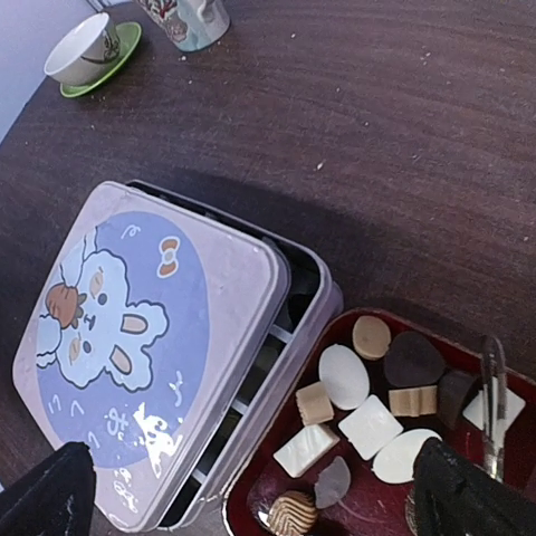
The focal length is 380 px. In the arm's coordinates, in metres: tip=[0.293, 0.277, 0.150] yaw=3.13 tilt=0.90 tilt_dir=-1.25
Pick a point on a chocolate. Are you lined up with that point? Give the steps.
Chocolate: at (370, 424)
Going straight down, the gripper lands at: (338, 442)
Error right in the image ≈ 0.020 m
Error up in the image ≈ 0.009 m
Image right, in the arm's axes = (cos(yaw), sin(yaw)) = (cos(3.13), sin(3.13)) = (-1.000, 0.012)
Image up, in the arm's axes = (-sin(yaw), cos(yaw)) = (-0.012, -1.000)
Move = error right × image right + error up × image up = 0.020 × (-1.000, 0.012) + 0.009 × (-0.012, -1.000) = (-0.020, -0.009) m
Goal = tip + move = (0.293, 0.277) + (-0.020, -0.009) = (0.273, 0.268) m
Distance to move = √((-0.020)² + (-0.009)²) = 0.022 m
Lined up (within 0.02 m)? 0.022 ≥ 0.02, so no
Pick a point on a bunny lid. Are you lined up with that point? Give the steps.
Bunny lid: at (141, 346)
Going straight down, the gripper lands at: (338, 442)
Error right in the image ≈ -0.089 m
Error up in the image ≈ 0.054 m
Image right, in the arm's axes = (cos(yaw), sin(yaw)) = (cos(3.13), sin(3.13)) = (-1.000, 0.012)
Image up, in the arm's axes = (-sin(yaw), cos(yaw)) = (-0.012, -1.000)
Move = error right × image right + error up × image up = -0.089 × (-1.000, 0.012) + 0.054 × (-0.012, -1.000) = (0.088, -0.055) m
Goal = tip + move = (0.293, 0.277) + (0.088, -0.055) = (0.381, 0.222) m
Distance to move = √(0.088² + (-0.055)²) = 0.104 m
Lined up (within 0.02 m)? 0.104 ≥ 0.02, so no
